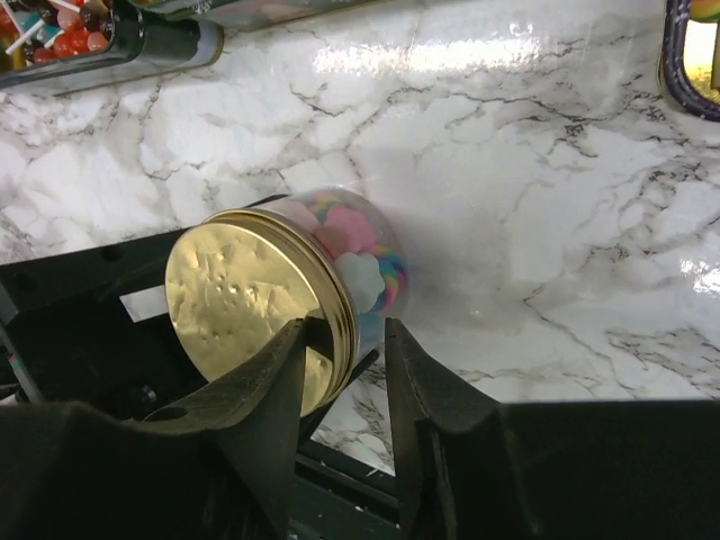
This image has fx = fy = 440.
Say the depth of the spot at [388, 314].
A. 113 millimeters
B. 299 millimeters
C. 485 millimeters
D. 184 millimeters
D.
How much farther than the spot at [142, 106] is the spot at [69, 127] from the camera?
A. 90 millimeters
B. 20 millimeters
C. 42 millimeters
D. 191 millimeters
C.
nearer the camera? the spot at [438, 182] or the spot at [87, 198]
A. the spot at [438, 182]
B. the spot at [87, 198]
A.
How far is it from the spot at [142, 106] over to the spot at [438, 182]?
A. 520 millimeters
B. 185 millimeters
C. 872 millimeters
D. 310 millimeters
B.
